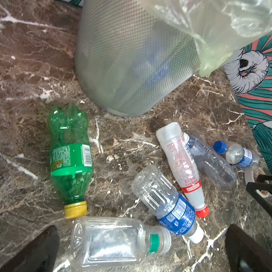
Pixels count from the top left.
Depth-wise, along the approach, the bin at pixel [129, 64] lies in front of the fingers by 20.7 cm.
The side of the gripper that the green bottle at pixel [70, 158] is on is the left.
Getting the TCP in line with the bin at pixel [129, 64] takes 1.3 cm to the left and 6.5 cm up.
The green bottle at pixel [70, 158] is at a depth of 23.9 cm.
